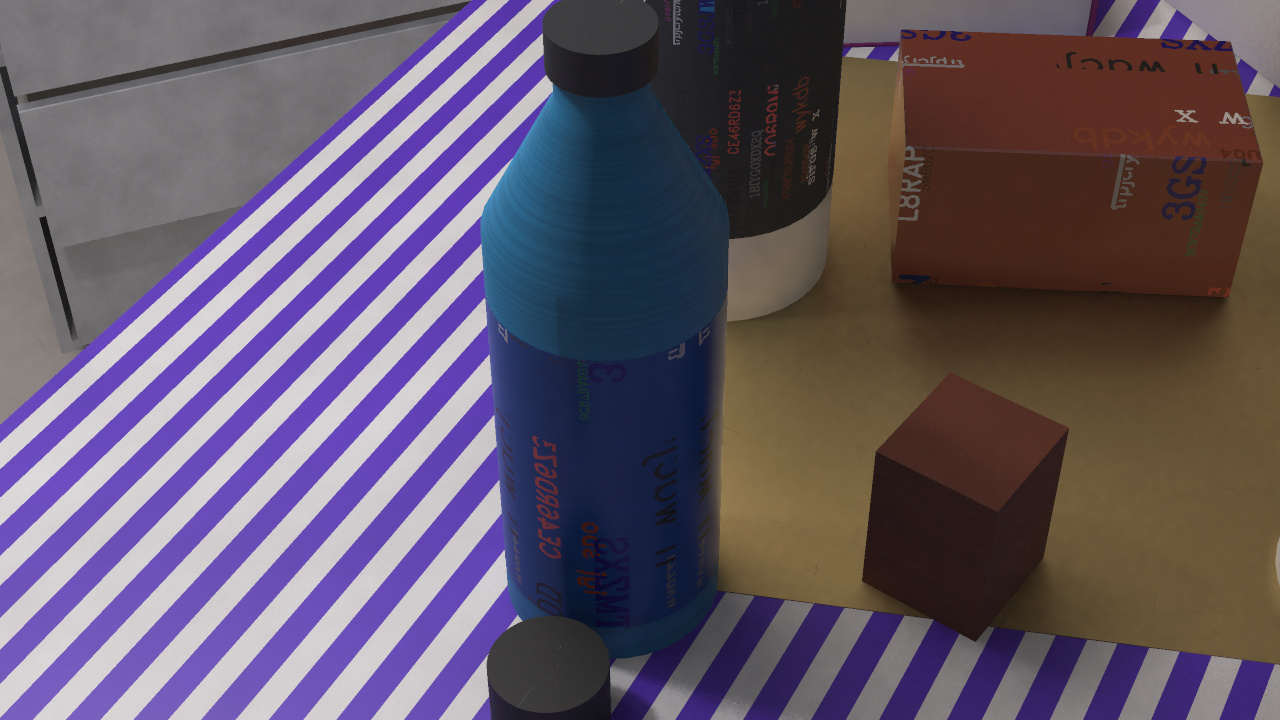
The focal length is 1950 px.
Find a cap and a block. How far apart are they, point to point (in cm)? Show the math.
Cap: at (549, 672), depth ≈ 58.4 cm
Block: at (962, 504), depth ≈ 59.1 cm
Gap across the image ≈ 13.4 cm
Depth gap = 59.1 − 58.4 = 0.7 cm
Total distance = √(gap across the image² + depth gap²) = √(13.4² + 0.7²) = 13.4 cm
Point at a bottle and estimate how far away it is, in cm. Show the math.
Position in the image: (608, 343)
Opposite edges: (488, 329), (725, 329)
Apparent span = 725 − 488 = 237 px
Physical span ≈ 6.7 cm
Distance from the camera = focal length × physical span ÷ apparent span = 1950 × 6.7 ÷ 237 = 55.1 cm
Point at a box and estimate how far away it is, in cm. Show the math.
Position in the image: (1069, 163)
Opposite edges: (1070, 290), (1080, 36)
Apparent span = √((1080 − 1070)² + (290 − 36)²) = 254 px
Physical span ≈ 10.1 cm
Distance from the camera = focal length × physical span ÷ apparent span = 1950 × 10.1 ÷ 254 = 77.5 cm
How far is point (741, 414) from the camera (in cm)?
70.2
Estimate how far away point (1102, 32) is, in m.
0.89
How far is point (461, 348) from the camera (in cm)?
73.0
